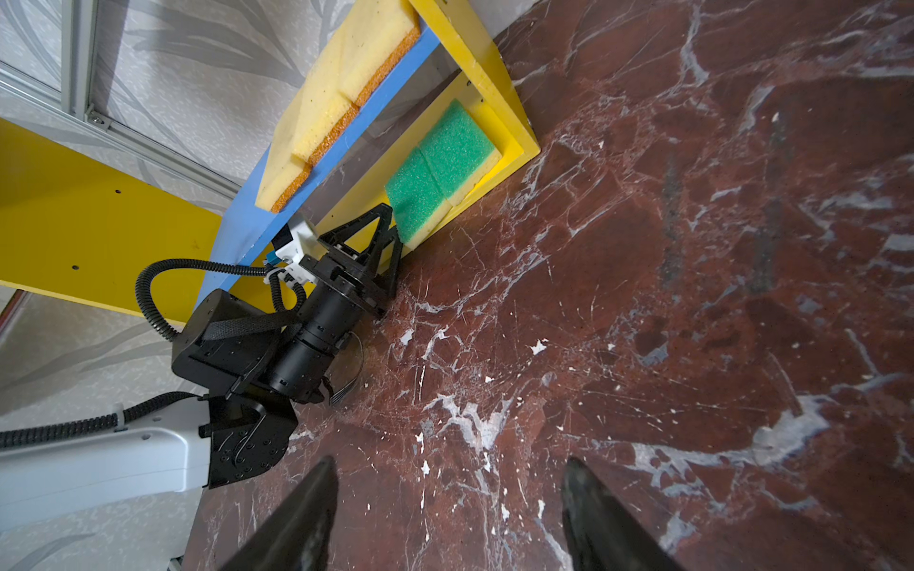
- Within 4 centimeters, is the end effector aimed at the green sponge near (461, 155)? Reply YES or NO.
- NO
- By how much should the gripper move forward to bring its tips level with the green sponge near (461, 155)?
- It's 29.9 centimeters.
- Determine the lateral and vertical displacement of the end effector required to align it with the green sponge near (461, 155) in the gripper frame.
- Shift 2.2 centimeters right and 5.2 centimeters up.
